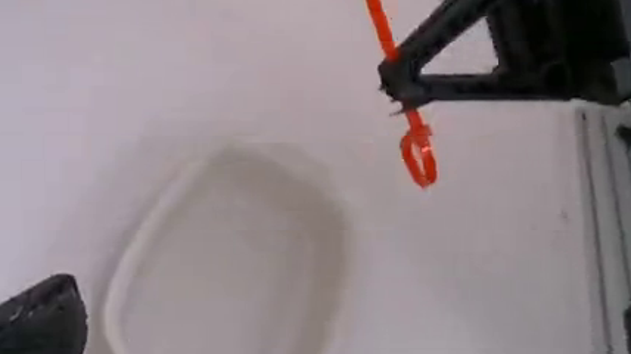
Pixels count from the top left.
How much do the fingers need to go left or right to get in line with the white dish located at x=221, y=317? It comes to 9.6 cm to the left.
Is it an upward or downward move in the gripper's image to point at the white dish located at x=221, y=317? Down in the wrist-cam view.
How much more forward travel do the fingers need to be level with the white dish located at x=221, y=317? Close to 20.9 cm.
